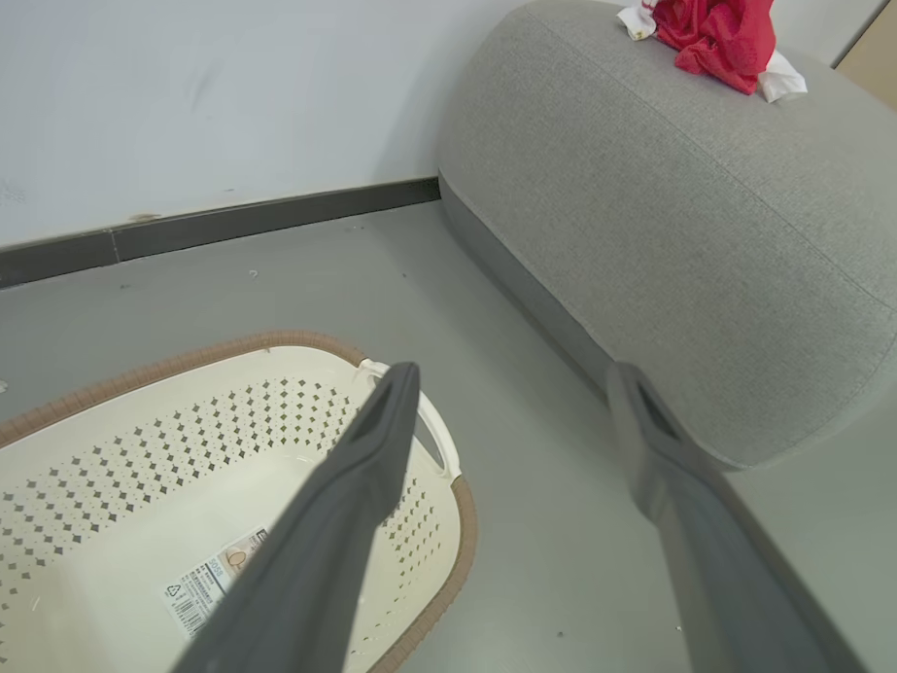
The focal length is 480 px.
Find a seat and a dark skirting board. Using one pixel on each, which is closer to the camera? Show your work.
Seat: pixel (699, 226), depth ≈ 42.0 cm
Dark skirting board: pixel (192, 230), depth ≈ 52.8 cm
Depths: 42.0 < 52.8
Closer: seat
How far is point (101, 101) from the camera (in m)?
0.381
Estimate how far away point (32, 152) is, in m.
0.374
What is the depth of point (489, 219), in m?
0.591
